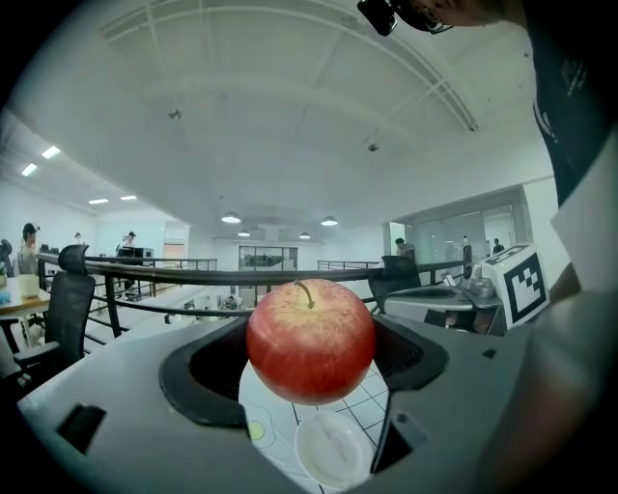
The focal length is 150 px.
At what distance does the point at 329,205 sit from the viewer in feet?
18.335

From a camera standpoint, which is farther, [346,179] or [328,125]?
[346,179]

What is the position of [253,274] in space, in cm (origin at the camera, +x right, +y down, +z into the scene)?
(-31.1, 15.5, 75.0)

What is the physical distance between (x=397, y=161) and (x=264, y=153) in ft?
10.969

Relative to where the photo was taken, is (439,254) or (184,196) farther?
(439,254)

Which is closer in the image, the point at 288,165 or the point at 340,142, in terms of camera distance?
the point at 340,142

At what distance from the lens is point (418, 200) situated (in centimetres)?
294.7

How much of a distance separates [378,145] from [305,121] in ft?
4.586

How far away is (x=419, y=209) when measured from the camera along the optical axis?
2.953 meters

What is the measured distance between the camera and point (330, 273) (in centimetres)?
90.3

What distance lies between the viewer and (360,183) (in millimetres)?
4226

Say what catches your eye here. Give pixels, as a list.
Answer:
- apple (311, 341)
- empty white plate (330, 449)

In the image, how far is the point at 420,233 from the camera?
4535mm

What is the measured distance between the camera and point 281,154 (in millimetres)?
3043

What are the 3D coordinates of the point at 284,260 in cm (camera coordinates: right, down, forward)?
(-118.8, 63.1, 644.2)

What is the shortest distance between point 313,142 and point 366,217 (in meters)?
2.884

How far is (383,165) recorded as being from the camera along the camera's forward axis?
3381 mm

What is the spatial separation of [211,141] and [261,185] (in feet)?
6.400
